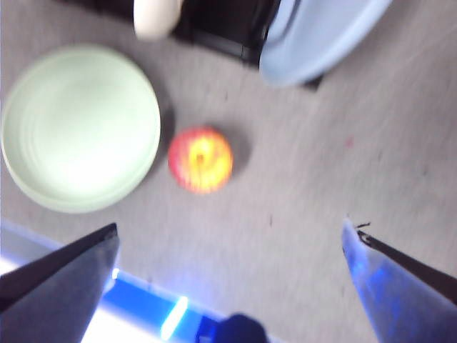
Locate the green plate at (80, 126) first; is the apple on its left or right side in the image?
right

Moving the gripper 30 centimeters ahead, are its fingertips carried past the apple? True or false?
true

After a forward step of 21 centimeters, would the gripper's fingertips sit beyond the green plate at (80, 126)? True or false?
false

